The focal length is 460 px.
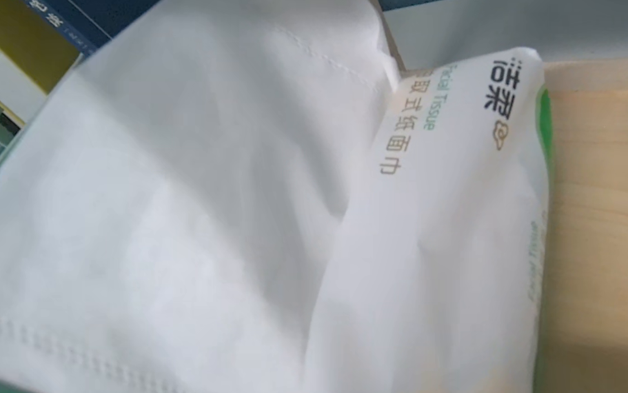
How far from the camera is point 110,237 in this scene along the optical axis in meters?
0.111

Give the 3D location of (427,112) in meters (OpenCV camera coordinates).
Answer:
(0.037, -0.025, 0.143)

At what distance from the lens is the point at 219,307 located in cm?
11.1

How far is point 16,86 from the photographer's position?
0.254 m

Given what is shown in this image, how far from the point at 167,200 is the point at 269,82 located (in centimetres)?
4.1

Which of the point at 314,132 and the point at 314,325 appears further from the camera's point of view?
the point at 314,132

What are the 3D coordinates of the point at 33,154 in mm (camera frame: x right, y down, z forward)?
(-57, -8, 110)

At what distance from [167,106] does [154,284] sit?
0.124ft

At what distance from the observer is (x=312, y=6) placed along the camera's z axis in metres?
0.145

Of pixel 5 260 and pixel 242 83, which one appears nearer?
pixel 5 260

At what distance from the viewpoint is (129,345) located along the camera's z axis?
107 millimetres

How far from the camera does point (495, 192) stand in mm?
124

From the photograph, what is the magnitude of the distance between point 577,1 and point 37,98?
11.66 inches

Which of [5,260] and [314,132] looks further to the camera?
[314,132]

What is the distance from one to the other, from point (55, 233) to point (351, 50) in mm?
92

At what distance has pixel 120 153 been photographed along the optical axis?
0.113 metres

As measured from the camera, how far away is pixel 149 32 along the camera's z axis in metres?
0.122

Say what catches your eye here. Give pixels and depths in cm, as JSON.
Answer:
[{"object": "white soft plastic tissue pack", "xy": [448, 237], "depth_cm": 11.3}, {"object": "loose white tissue sheet", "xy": [176, 201], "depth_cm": 11.3}]
